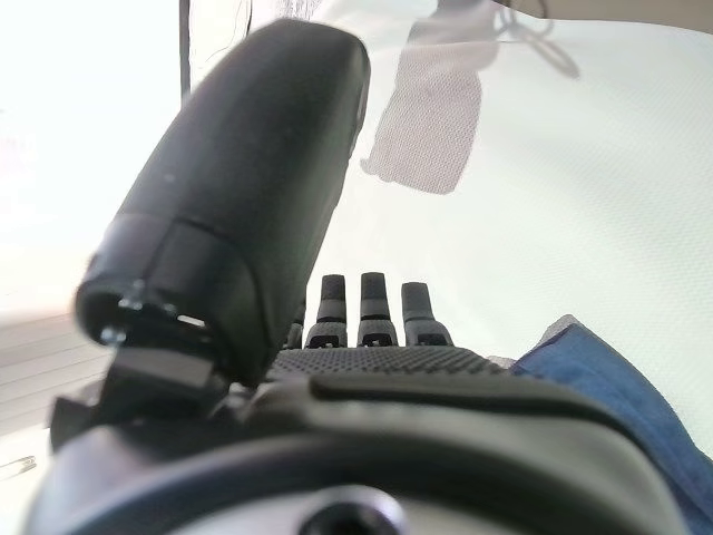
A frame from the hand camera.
lens-to-blue cloth at (625, 390) distance:
0.247 metres
camera depth of pixel (661, 427):
0.229 metres
